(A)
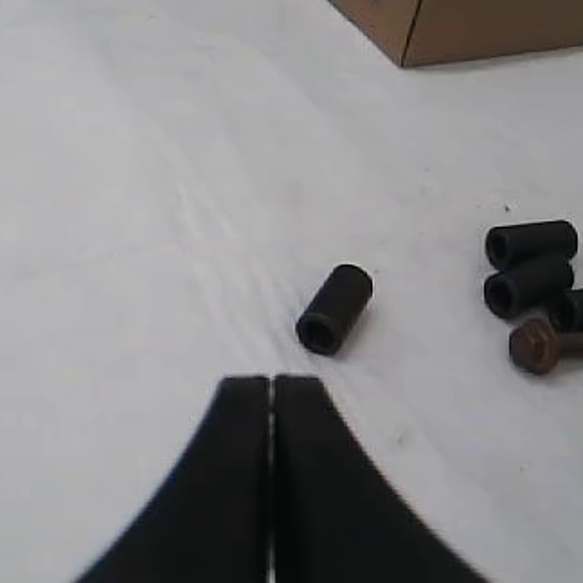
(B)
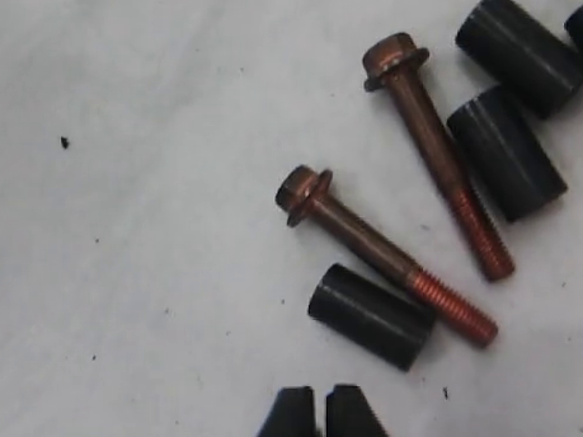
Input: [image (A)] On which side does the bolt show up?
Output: right
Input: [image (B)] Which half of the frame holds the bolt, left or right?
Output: right
